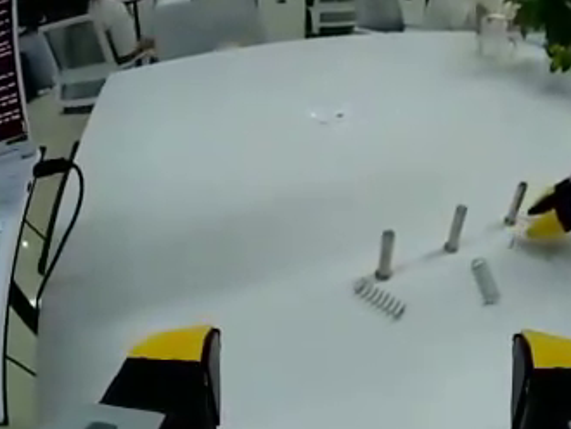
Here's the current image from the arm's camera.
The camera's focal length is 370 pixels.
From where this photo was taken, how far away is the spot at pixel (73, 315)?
~33.9 cm.
